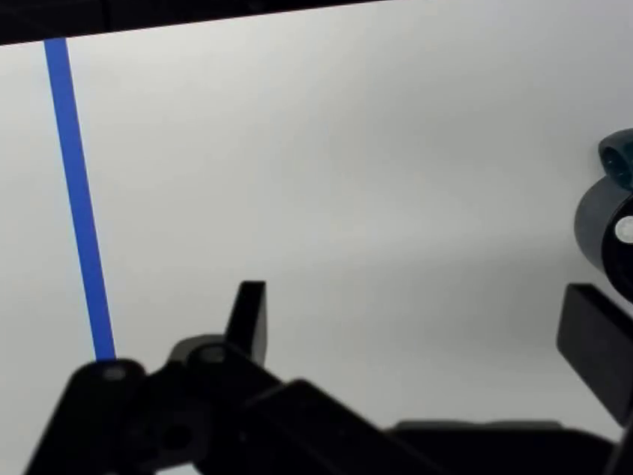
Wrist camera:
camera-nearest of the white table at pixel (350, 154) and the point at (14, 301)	The white table at pixel (350, 154)
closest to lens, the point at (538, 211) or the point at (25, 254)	The point at (538, 211)
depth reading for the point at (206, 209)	53.4 cm
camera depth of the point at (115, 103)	52.5 cm
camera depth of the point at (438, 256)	50.7 cm
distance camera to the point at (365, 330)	53.6 cm
